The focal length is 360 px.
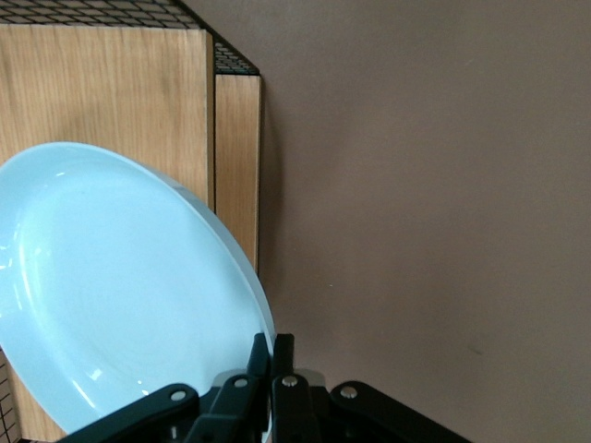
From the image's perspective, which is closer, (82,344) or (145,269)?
(145,269)

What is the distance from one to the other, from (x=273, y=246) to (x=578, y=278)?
31.4 centimetres

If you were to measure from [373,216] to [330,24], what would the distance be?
0.186 m

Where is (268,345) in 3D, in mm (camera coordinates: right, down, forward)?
(-12, 50, 145)

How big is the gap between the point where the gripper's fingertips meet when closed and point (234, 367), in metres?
0.025

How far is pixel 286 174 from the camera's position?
363mm

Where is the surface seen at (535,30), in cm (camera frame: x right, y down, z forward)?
(20.8, -16.9, 31.1)

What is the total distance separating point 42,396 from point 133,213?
126 millimetres

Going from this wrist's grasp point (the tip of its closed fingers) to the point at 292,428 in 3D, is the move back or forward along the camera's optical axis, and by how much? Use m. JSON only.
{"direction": "back", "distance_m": 0.076}

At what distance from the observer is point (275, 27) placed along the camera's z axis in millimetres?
330

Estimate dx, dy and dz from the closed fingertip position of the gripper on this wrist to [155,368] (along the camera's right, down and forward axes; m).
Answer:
(-0.067, 0.020, 0.030)

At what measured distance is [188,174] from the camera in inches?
8.29

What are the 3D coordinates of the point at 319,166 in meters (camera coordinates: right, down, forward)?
(0.021, -0.057, 0.359)

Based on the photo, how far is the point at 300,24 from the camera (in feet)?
1.075

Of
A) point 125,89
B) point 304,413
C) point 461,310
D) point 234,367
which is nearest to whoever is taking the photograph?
point 304,413

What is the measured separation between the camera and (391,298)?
38.7 centimetres

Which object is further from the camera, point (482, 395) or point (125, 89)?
point (482, 395)

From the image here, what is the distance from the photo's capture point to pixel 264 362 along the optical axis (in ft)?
0.438

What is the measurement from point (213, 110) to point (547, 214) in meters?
0.331

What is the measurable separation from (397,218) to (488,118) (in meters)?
0.125

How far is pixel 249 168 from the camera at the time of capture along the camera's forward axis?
0.350m

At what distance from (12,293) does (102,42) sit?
0.484 feet

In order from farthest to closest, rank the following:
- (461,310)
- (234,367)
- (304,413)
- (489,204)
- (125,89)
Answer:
(461,310)
(489,204)
(125,89)
(234,367)
(304,413)

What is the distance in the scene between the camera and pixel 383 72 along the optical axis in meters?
0.331

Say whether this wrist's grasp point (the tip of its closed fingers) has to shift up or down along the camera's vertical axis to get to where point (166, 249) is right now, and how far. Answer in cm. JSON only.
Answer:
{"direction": "up", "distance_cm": 4.7}

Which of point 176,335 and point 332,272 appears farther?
point 332,272

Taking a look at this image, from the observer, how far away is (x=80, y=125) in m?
0.207
